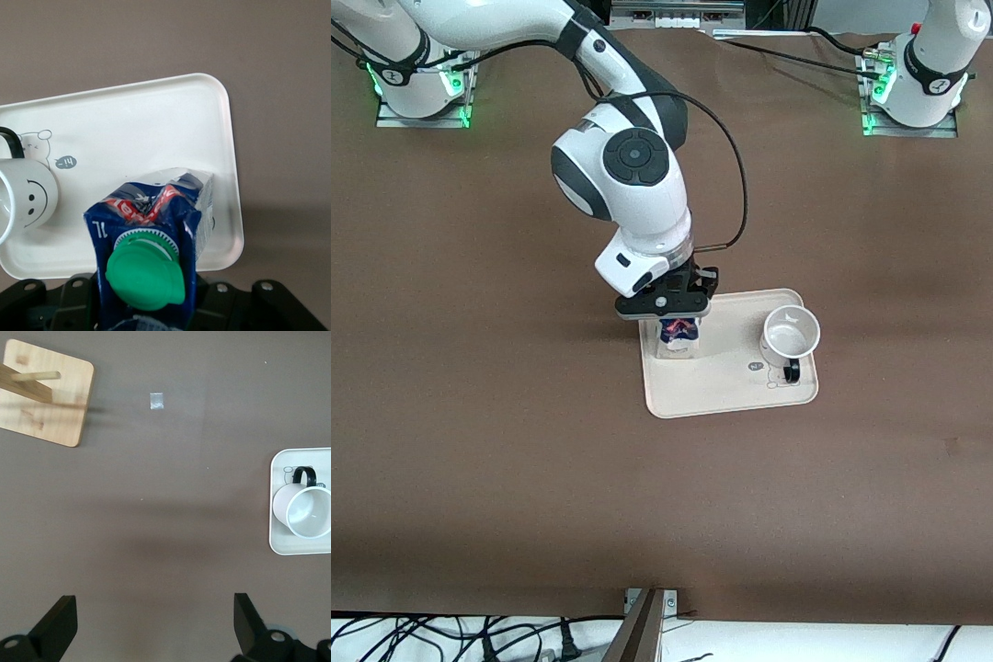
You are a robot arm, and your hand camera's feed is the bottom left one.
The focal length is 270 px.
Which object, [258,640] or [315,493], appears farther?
[315,493]

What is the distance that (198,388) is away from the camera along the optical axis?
503 mm

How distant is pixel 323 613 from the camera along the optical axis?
0.576 meters

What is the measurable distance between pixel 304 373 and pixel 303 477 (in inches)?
7.75

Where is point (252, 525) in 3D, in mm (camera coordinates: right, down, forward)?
(179, 61, 546)

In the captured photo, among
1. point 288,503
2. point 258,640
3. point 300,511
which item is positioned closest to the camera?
point 258,640

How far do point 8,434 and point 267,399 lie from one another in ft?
1.657

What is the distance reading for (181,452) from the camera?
0.524 metres

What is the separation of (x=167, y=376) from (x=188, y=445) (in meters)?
0.132

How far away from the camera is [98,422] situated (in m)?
0.517

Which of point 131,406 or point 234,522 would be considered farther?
point 234,522

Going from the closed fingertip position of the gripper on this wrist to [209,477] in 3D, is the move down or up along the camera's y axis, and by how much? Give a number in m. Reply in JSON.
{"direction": "up", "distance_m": 0.102}

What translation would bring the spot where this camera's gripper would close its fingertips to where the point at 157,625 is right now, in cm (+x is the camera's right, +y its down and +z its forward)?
(-1.4, 22.3, 42.4)

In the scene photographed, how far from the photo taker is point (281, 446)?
1.699 feet

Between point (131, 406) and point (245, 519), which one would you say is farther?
point (245, 519)

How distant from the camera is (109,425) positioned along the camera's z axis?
518mm

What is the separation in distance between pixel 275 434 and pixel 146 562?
369mm

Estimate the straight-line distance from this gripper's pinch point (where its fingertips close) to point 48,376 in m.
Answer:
0.324

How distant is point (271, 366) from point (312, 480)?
22.7 cm

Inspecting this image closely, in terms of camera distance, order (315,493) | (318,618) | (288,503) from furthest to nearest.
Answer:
(318,618) > (315,493) > (288,503)

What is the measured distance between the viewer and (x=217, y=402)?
0.506 m

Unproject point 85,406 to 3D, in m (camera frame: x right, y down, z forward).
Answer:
(-0.148, -0.169, 0.504)

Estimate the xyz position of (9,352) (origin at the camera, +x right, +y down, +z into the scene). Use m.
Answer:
(-0.283, -0.261, 0.492)

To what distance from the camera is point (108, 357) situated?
1.630ft

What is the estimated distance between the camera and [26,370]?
0.497 metres

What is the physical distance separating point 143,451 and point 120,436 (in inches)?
2.03

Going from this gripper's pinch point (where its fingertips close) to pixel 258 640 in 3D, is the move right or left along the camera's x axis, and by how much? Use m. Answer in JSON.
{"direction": "right", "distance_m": 0.042}
